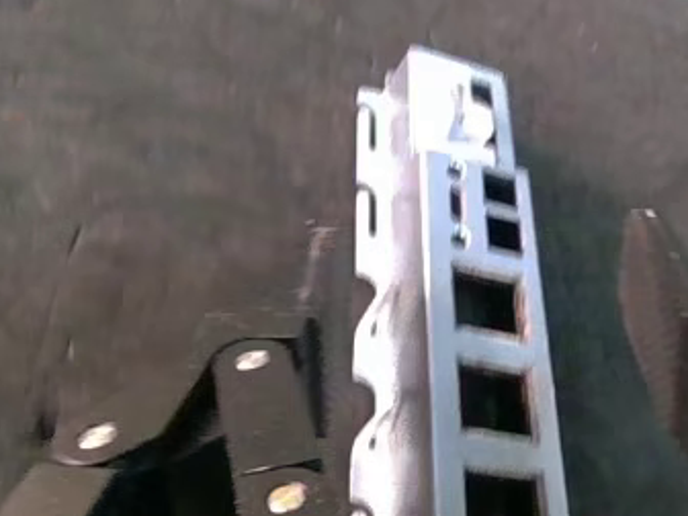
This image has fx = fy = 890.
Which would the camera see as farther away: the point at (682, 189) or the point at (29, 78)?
the point at (682, 189)
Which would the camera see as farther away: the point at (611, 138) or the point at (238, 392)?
the point at (611, 138)
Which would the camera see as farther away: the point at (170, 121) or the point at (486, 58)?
the point at (486, 58)
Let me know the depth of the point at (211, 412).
approximately 11.7 cm
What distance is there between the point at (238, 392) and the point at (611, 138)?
approximately 17.1 cm
